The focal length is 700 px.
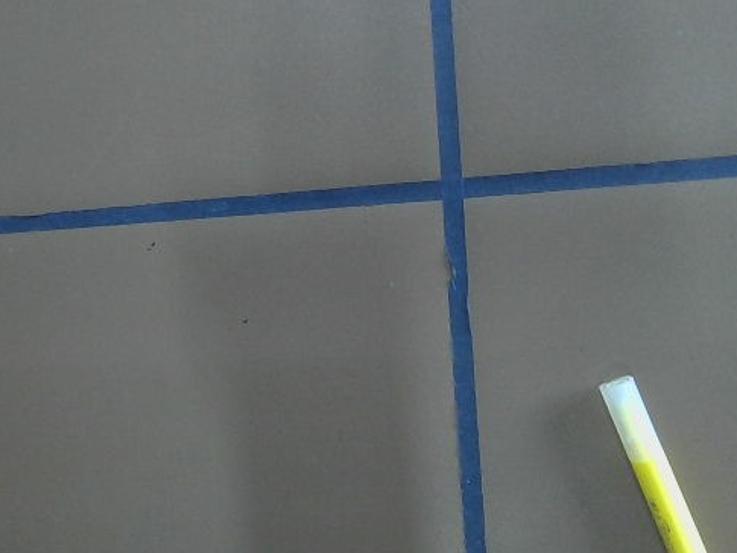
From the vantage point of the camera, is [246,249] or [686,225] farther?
[246,249]

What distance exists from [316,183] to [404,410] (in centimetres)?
12.3

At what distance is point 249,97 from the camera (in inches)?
14.09

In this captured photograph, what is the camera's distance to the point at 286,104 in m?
0.356

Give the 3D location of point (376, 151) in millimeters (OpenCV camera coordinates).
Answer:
(4, -63, 351)

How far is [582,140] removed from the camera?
339mm

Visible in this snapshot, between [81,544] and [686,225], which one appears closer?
[686,225]

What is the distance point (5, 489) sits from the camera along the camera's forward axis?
38.4 centimetres

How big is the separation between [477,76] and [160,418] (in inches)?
9.46

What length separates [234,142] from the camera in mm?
360

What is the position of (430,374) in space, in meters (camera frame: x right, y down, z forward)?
(0.030, 0.048, 0.353)

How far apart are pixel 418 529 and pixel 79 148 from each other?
26.6cm

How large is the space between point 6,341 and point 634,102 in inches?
13.74

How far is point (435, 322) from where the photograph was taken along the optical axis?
0.351 metres

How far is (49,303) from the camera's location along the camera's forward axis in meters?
0.376

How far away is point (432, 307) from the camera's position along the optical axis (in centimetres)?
35.1

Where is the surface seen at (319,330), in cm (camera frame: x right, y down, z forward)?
(-2.5, 2.7, 35.9)

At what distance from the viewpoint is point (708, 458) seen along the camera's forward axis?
1.112 ft

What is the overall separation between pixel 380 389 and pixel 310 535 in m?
0.083

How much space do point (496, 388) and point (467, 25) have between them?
17.8 cm
